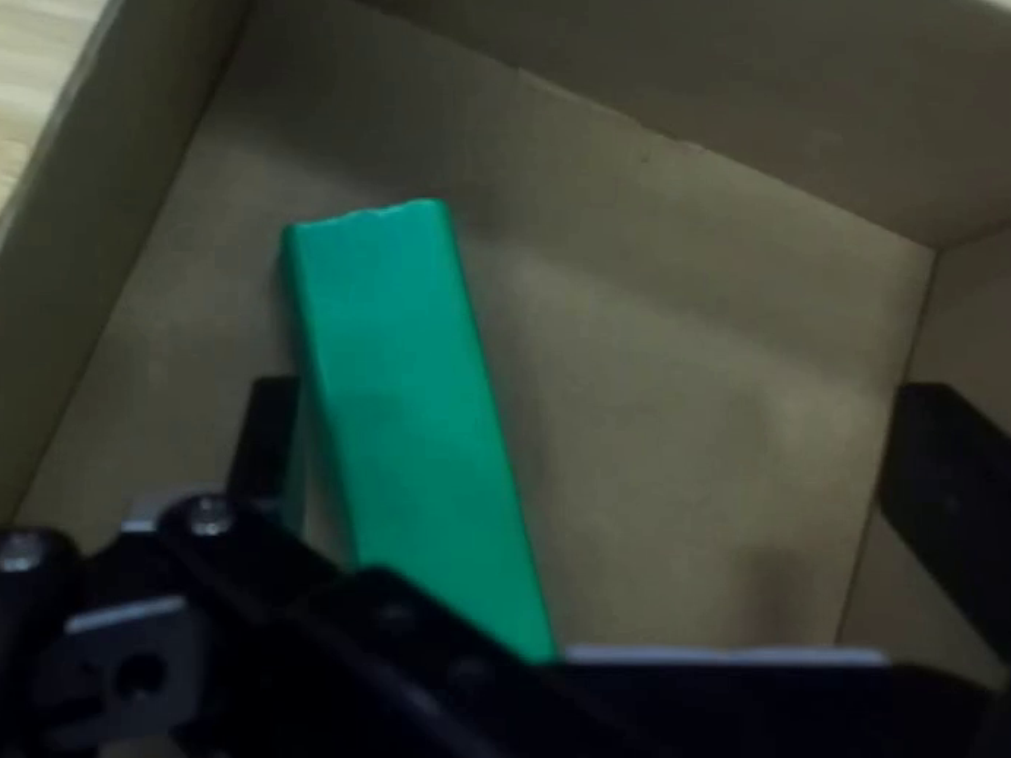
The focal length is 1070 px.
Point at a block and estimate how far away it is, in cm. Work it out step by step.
Pixel: (417, 412)
Edges: (327, 465), (500, 422)
Apparent size = sqrt((500 - 327)^2 + (465 - 422)^2) = 178 px
Physical size ≈ 2.9 cm
Depth = focal length * physical size / apparent size = 1070 * 2.9 / 178 = 17.4 cm
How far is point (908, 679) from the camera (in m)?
0.095
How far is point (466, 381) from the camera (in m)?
0.173
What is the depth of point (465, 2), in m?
0.187
